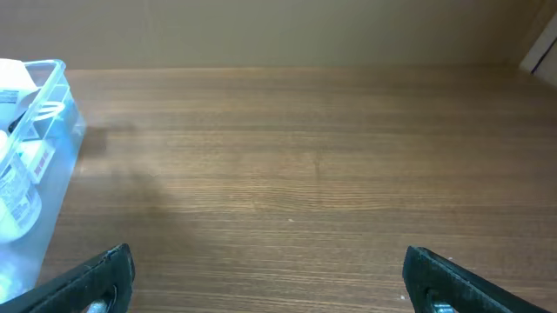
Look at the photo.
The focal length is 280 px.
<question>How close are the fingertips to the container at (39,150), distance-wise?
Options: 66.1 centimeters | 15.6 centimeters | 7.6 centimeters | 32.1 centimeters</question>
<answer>32.1 centimeters</answer>
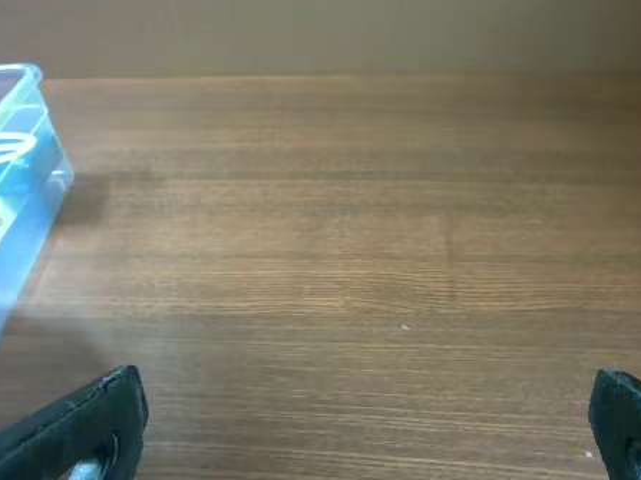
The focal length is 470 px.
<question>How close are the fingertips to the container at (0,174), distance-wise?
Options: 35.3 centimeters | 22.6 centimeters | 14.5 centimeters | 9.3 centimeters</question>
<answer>35.3 centimeters</answer>
